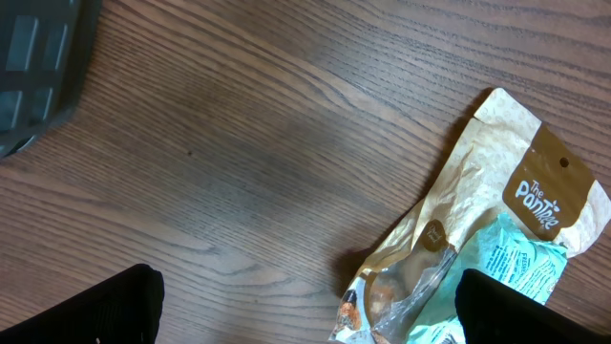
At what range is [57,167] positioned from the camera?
0.769 feet

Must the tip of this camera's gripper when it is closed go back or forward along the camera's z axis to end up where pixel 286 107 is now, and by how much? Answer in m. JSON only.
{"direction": "forward", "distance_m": 0.129}

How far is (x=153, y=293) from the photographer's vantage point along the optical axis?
95 mm

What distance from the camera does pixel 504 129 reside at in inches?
8.50

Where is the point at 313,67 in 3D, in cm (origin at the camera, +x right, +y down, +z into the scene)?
(0.5, -7.4, 21.6)

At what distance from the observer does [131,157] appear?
0.233 m

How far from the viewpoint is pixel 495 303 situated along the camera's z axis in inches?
3.00

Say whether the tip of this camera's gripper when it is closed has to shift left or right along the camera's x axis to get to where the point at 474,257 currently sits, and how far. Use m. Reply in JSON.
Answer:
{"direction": "right", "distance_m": 0.111}

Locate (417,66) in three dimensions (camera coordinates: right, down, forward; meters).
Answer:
(0.078, -0.075, 0.217)

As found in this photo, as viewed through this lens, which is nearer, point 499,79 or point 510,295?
point 510,295

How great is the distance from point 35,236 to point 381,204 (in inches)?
11.09

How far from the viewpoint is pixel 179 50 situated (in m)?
0.212

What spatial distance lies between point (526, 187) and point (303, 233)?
16.4cm

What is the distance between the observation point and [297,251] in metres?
0.256

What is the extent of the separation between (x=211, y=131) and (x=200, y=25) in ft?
0.236

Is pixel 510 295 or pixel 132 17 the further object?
pixel 132 17

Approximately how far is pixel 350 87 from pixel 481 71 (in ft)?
0.307

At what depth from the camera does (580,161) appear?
23.0cm

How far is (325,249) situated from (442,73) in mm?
161

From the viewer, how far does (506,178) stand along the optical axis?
20.9cm

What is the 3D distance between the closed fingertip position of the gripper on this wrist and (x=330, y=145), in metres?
0.148

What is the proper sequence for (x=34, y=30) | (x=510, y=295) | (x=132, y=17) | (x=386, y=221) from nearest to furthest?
(x=510, y=295), (x=34, y=30), (x=132, y=17), (x=386, y=221)

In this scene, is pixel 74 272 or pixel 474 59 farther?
pixel 74 272

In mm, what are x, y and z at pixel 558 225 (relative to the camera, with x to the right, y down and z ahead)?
(181, 38, 220)

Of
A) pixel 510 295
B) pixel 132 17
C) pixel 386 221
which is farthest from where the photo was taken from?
pixel 386 221

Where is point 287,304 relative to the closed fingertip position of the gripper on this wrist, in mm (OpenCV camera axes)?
(-15, 81, 175)
